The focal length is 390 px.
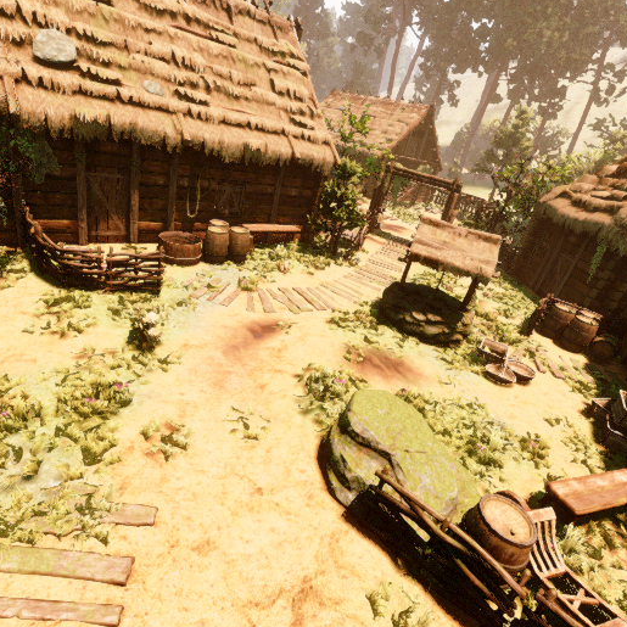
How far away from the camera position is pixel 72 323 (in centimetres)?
736

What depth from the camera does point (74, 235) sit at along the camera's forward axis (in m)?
11.0

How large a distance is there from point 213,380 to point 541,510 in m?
5.46

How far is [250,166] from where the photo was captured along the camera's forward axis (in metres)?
13.4

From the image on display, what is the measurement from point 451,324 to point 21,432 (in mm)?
9189

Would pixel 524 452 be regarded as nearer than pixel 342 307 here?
Yes

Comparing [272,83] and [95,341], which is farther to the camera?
[272,83]

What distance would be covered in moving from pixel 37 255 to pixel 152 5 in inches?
333

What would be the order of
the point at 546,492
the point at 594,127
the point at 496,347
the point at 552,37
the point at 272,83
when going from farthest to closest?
the point at 594,127 → the point at 552,37 → the point at 272,83 → the point at 496,347 → the point at 546,492

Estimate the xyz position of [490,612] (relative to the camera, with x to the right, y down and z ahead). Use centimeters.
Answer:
(187, 319, 419)

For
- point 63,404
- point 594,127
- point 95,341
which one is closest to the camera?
point 63,404

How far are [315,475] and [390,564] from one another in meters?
1.48

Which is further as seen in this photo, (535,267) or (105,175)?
(535,267)

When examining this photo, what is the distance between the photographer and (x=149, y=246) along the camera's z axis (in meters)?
12.2

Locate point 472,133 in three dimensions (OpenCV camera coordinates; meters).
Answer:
(22.13, -25.13, 55.43)

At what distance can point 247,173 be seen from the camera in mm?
13468

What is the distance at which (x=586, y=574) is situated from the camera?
540 centimetres

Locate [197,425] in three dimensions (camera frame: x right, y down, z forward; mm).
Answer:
(-1867, 1799, 6170)

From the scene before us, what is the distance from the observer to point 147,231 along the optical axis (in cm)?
1219

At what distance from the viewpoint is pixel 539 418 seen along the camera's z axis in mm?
8619

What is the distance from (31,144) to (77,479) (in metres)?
8.64

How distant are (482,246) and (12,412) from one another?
10216mm

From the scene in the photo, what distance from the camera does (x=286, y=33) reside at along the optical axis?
51.1 feet
